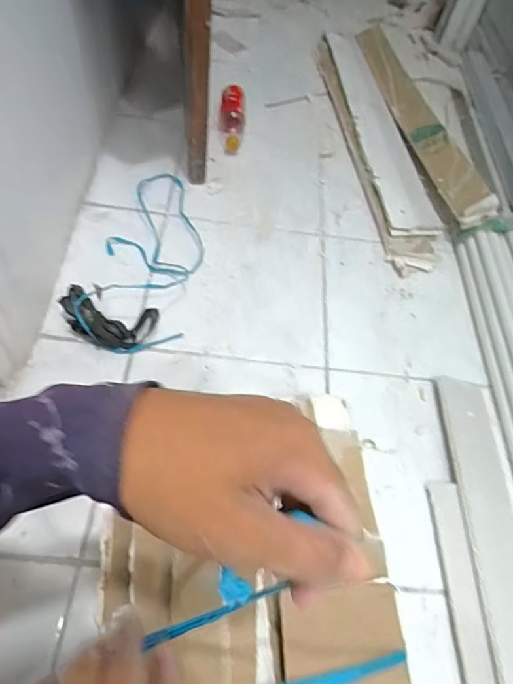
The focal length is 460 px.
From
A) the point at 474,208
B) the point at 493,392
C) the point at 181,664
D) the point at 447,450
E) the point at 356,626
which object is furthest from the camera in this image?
the point at 474,208

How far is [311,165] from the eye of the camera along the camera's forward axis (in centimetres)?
103.3

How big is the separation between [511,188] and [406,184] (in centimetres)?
44.9

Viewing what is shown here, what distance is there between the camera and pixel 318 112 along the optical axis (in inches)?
46.76

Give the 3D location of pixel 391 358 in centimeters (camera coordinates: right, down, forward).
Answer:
(22.7, 2.8, 77.1)

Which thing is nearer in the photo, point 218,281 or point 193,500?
point 193,500

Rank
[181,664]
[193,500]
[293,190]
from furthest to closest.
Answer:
1. [293,190]
2. [181,664]
3. [193,500]

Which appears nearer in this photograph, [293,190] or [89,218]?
[89,218]

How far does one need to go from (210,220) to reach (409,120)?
1.966 ft

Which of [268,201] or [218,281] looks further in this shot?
[268,201]

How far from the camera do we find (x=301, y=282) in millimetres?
830

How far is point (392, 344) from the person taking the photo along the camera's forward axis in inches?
30.96

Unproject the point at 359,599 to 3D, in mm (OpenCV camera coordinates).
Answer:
(91, 226, 403)

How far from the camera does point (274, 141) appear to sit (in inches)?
43.14

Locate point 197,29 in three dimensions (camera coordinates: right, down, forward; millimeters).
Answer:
(-93, -498, 731)

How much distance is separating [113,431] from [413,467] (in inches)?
22.86

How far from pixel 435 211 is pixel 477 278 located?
7.38 inches

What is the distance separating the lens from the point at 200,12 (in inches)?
27.69

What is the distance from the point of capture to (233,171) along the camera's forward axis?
3.291ft

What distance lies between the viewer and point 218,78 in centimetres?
118.9

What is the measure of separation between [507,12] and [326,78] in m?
0.577

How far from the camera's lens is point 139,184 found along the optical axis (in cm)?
93.7

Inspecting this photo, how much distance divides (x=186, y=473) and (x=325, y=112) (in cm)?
121.7
